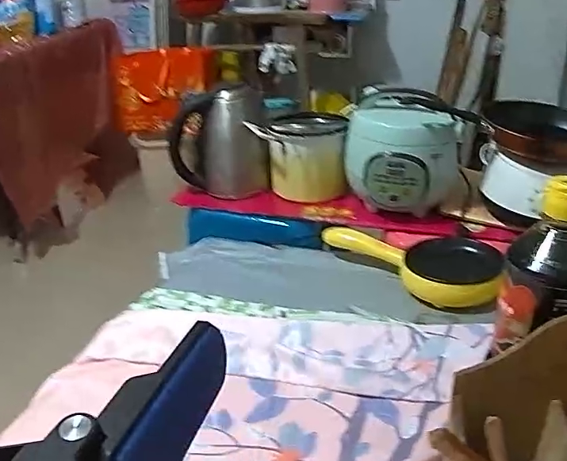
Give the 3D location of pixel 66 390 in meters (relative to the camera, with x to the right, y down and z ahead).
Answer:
(-0.251, 0.175, 0.486)

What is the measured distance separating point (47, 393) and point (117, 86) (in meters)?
1.678

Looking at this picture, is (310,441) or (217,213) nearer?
(310,441)

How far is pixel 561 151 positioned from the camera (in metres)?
0.703

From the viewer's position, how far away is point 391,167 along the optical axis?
829 millimetres

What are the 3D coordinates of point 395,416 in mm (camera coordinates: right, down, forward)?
(100, 182, 443)

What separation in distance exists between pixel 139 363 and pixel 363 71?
207.1 centimetres

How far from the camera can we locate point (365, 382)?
1.594 ft

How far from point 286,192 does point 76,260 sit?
110.4 centimetres

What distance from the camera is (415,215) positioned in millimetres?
882

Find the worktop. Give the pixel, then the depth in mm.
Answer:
(275, 451), 414 mm

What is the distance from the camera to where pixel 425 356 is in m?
0.515

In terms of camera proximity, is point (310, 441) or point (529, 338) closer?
point (529, 338)

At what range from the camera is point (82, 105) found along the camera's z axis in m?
1.796

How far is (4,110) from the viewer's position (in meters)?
1.371

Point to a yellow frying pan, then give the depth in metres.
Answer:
(442, 269), 0.643 metres

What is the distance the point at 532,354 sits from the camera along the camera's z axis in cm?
26.4

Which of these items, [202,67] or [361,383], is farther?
[202,67]

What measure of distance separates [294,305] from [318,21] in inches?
60.15
